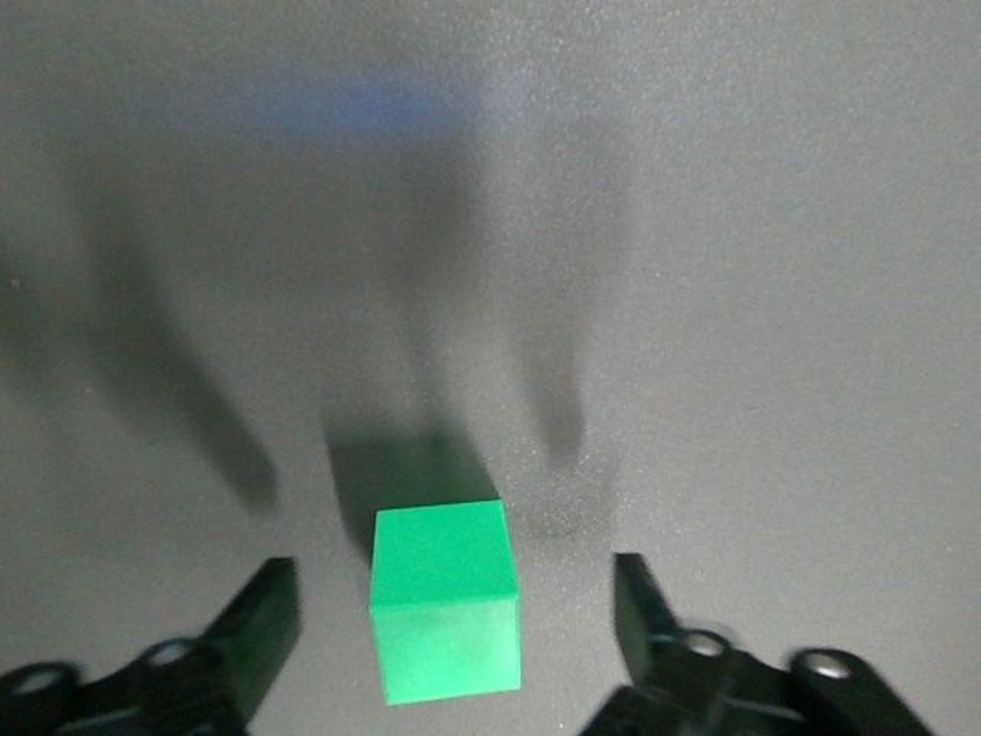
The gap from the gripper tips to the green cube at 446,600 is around 3 cm.
